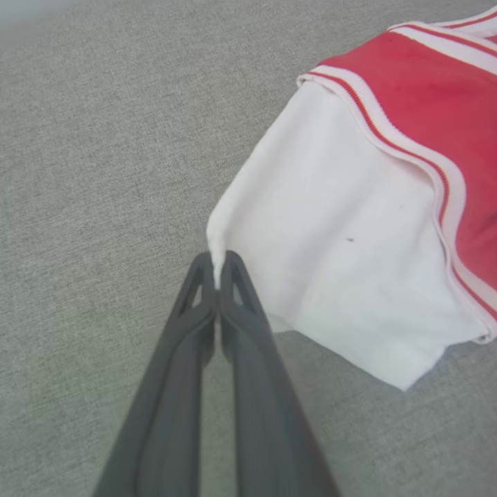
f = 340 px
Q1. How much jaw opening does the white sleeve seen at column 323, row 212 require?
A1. Roughly 0.119 metres

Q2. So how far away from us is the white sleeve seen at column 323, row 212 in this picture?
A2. Roughly 0.149 metres

